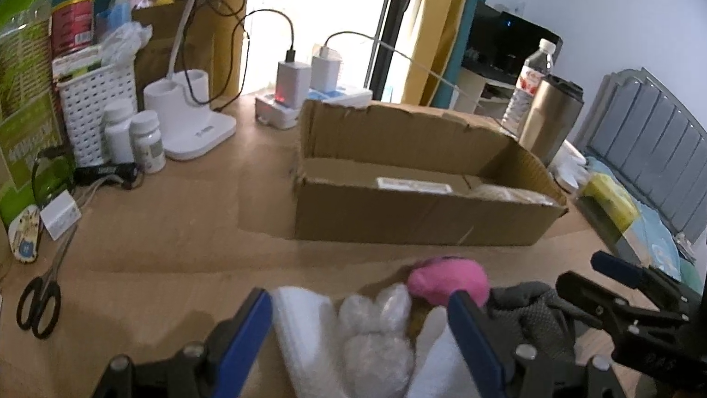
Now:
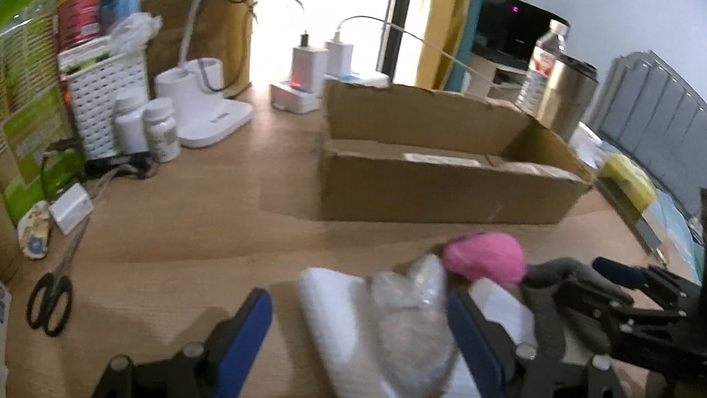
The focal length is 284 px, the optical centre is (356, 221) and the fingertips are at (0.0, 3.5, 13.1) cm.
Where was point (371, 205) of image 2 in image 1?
[341, 227]
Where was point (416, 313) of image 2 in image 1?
[380, 338]
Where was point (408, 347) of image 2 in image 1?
[370, 368]
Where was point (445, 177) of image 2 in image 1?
[413, 203]
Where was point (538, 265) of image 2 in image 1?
[507, 287]
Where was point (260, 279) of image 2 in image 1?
[233, 294]
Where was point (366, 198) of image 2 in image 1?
[336, 221]
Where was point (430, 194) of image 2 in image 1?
[399, 218]
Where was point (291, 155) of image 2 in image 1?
[270, 172]
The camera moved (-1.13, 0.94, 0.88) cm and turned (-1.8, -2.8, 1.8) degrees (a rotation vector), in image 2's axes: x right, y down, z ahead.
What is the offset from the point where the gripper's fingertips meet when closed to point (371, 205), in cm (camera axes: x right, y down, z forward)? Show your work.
In image 1: (341, 227)
Lens distortion: small
Without the rotation = (341, 227) rotated by (1.8, 2.8, -1.8) degrees = (355, 218)
Shift in x = 355 - 371 = -16 px
Pixels from centre = 355 - 356 = -1 px
Depth = (focal length * move right - pixels from centre * move ahead) / shift = (284 * (-1.13) - (-1) * 0.88) / (-16) = (-320.92 - (-0.88)) / (-16) = -320.04 / (-16) = 20.0 cm
Right of the camera = (x - centre x) * depth / focal length = (371 - 356) * 20.0 / 284 = 1.1 cm
Down from the camera = (y - centre y) * depth / focal length = (205 - 221) * 20.0 / 284 = -1.1 cm
From the fingertips = (right, down, depth) - fingertips = (1.1, -1.1, 20.0) - (0.0, 3.5, 13.1) = (1.1, -4.6, 6.9) cm
Would closing now pinch that exact spot? no
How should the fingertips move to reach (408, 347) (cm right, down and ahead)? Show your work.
In image 1: (370, 368)
Lens distortion: too large to triangulate
Depth by eye ~ 11.7 cm
Right of the camera ~ 2.3 cm
Down from the camera ~ 5.7 cm
From the fingertips = (right, down, depth) - fingertips = (2.3, 5.7, 11.7) - (0.0, 3.5, 13.1) = (2.3, 2.2, -1.4) cm
Would closing now pinch that exact spot? maybe
